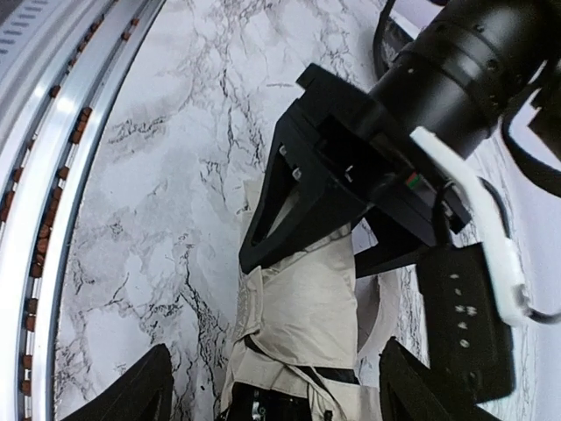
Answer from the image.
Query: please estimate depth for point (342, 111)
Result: It's about 0.100 m away.
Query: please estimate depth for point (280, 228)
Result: It's about 0.129 m away.
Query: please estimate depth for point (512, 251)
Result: It's about 0.065 m away.
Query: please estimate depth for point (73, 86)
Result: It's about 0.162 m away.
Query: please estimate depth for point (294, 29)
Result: It's about 0.296 m away.
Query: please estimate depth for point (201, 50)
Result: It's about 0.221 m away.
